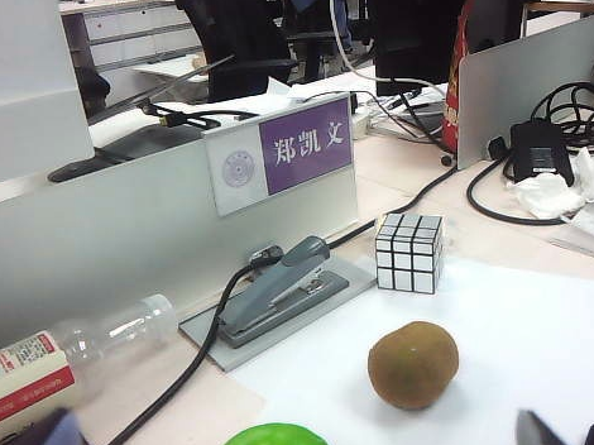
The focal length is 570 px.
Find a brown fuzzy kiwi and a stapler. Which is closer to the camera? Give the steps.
Brown fuzzy kiwi: at (415, 360), depth: about 40.8 cm
Stapler: at (296, 282), depth: about 53.5 cm
Depths: 40.8 < 53.5
Closer: brown fuzzy kiwi
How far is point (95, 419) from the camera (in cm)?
44.7
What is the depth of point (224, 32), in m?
1.957
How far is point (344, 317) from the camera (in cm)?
53.8
